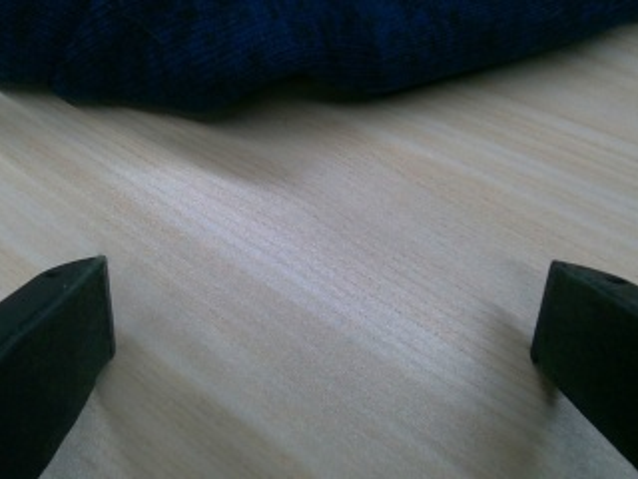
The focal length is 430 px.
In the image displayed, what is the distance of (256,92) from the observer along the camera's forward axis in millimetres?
133

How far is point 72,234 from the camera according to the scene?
0.350 ft

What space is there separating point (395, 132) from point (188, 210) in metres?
0.06

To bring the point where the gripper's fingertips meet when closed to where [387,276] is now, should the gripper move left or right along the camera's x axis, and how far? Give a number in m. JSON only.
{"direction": "right", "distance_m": 0.019}

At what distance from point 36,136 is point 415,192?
110 millimetres

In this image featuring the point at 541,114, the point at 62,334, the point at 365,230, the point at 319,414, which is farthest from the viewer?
the point at 541,114

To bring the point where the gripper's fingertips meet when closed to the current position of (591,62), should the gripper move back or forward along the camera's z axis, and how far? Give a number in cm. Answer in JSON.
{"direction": "forward", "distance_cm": 3.6}

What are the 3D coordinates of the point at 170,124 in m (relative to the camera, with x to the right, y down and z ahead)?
(-0.044, -0.034, 0.125)

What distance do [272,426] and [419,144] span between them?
8.6 centimetres

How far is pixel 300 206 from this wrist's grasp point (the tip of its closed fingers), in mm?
16

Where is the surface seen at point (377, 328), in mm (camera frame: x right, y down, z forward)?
(14, 21, 104)

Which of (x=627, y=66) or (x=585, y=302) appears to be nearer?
(x=585, y=302)

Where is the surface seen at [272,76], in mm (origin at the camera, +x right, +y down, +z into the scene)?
(-13, -45, 118)

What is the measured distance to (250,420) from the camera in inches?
3.63

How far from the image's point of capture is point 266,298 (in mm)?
104

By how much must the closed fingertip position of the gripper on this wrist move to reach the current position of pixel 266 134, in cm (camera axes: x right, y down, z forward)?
(-1.4, -3.7, 1.3)

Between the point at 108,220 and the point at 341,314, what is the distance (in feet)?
0.21

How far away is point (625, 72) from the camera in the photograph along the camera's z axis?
0.15m

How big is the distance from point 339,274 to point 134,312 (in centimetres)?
5.1

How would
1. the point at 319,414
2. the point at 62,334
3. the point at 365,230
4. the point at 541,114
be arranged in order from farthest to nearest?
the point at 541,114 → the point at 365,230 → the point at 319,414 → the point at 62,334

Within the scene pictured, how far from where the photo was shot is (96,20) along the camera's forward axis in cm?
10.9

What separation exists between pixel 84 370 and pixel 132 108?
3.39 inches

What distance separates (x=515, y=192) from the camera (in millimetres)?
123

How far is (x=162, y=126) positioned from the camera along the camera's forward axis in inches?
4.89

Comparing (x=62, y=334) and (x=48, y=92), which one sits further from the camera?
(x=48, y=92)

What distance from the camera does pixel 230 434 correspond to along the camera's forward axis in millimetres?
91

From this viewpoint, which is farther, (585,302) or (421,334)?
(421,334)
